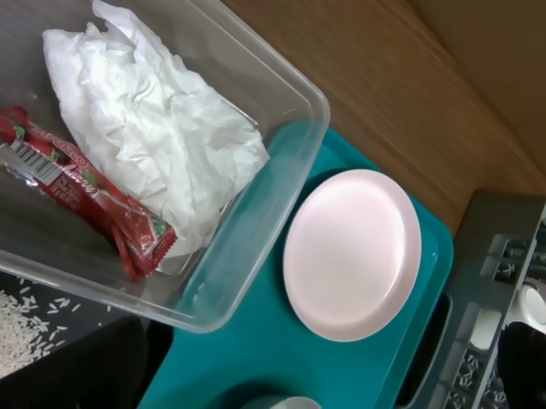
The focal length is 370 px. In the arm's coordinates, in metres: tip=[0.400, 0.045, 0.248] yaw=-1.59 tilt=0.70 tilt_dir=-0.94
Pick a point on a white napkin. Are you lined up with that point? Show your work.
White napkin: at (162, 134)
Going straight down, the gripper lands at: (163, 236)
Gap right in the image ≈ 0.002 m
Gap up in the image ≈ 0.075 m
Image right, in the arm's axes = (cos(yaw), sin(yaw)) = (cos(-1.59), sin(-1.59)) = (-0.019, -1.000)
Image up, in the arm's axes = (-sin(yaw), cos(yaw)) = (1.000, -0.019)
Move = gap right · image right + gap up · image up = 0.002 · (-0.019, -1.000) + 0.075 · (1.000, -0.019) = (0.075, -0.003) m
Goal = tip + move = (0.400, 0.045) + (0.075, -0.003) = (0.475, 0.042) m
Length of the move = √(0.075² + (-0.003)²) = 0.075 m
Lined up (within 0.02 m)? 0.075 ≥ 0.02, so no
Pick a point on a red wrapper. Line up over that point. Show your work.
Red wrapper: at (48, 159)
Going straight down, the gripper lands at: (163, 236)
Gap right in the image ≈ -0.068 m
Gap up in the image ≈ 0.053 m
Image right, in the arm's axes = (cos(yaw), sin(yaw)) = (cos(-1.59), sin(-1.59)) = (-0.019, -1.000)
Image up, in the arm's axes = (-sin(yaw), cos(yaw)) = (1.000, -0.019)
Move = gap right · image right + gap up · image up = -0.068 · (-0.019, -1.000) + 0.053 · (1.000, -0.019) = (0.054, 0.067) m
Goal = tip + move = (0.400, 0.045) + (0.054, 0.067) = (0.454, 0.112) m
Length of the move = √(0.054² + 0.067²) = 0.086 m
Lined up before the move (within 0.02 m)? 0.086 ≥ 0.02, so no
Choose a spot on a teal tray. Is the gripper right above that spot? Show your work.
Teal tray: at (261, 357)
Going straight down, the gripper lands at: (163, 236)
Gap right in the image ≈ 0.097 m
Gap up in the image ≈ -0.134 m
Image right, in the arm's axes = (cos(yaw), sin(yaw)) = (cos(-1.59), sin(-1.59)) = (-0.019, -1.000)
Image up, in the arm's axes = (-sin(yaw), cos(yaw)) = (1.000, -0.019)
Move = gap right · image right + gap up · image up = 0.097 · (-0.019, -1.000) + (-0.134) · (1.000, -0.019) = (-0.136, -0.094) m
Goal = tip + move = (0.400, 0.045) + (-0.136, -0.094) = (0.264, -0.049) m
Length of the move = √((-0.136)² + (-0.094)²) = 0.165 m
Lined up (within 0.02 m)? 0.165 ≥ 0.02, so no
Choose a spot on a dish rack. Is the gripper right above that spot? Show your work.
Dish rack: at (521, 240)
Going straight down, the gripper lands at: (163, 236)
Gap right in the image ≈ 0.400 m
Gap up in the image ≈ -0.026 m
Image right, in the arm's axes = (cos(yaw), sin(yaw)) = (cos(-1.59), sin(-1.59)) = (-0.019, -1.000)
Image up, in the arm's axes = (-sin(yaw), cos(yaw)) = (1.000, -0.019)
Move = gap right · image right + gap up · image up = 0.400 · (-0.019, -1.000) + (-0.026) · (1.000, -0.019) = (-0.034, -0.400) m
Goal = tip + move = (0.400, 0.045) + (-0.034, -0.400) = (0.366, -0.355) m
Length of the move = √((-0.034)² + (-0.400)²) = 0.401 m
Lined up (within 0.02 m)? 0.401 ≥ 0.02, so no
